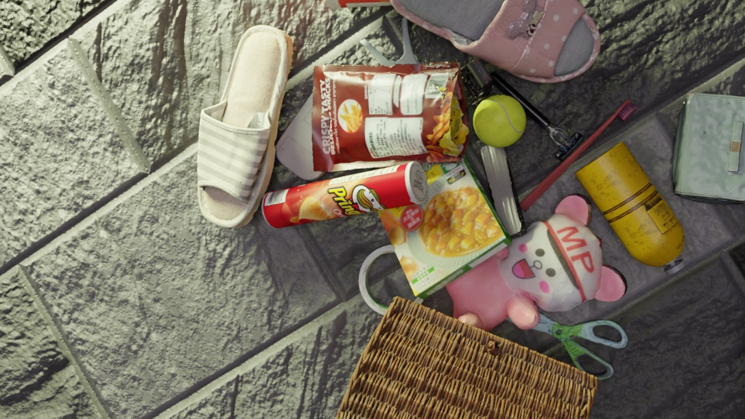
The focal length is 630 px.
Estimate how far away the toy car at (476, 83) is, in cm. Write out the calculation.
Edges: (469, 58), (485, 98)
Physical span across the view ≈ 5.3 cm
Apparent span = √((485 − 469)² + (98 − 58)²) = 43 px
Depth = focal length × physical span ÷ apparent span = 630 × 5.3 ÷ 43 = 77.7 cm
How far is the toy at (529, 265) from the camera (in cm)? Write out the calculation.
Edges: (453, 312), (601, 243)
Physical span across the view ≈ 20.0 cm
Apparent span = √((601 − 453)² + (312 − 243)²) = 163 px
Depth = focal length × physical span ÷ apparent span = 630 × 20.0 ÷ 163 = 77.3 cm
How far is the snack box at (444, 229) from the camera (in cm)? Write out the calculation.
Edges: (423, 164), (478, 264)
Physical span across the view ≈ 14.1 cm
Apparent span = √((478 − 423)² + (264 − 164)²) = 114 px
Depth = focal length × physical span ÷ apparent span = 630 × 14.1 ÷ 114 = 77.9 cm
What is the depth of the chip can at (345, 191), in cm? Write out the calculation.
Edges: (262, 208), (427, 182)
Physical span across the view ≈ 21.0 cm
Apparent span = √((427 − 262)² + (208 − 182)²) = 167 px
Depth = focal length × physical span ÷ apparent span = 630 × 21.0 ÷ 167 = 79.2 cm
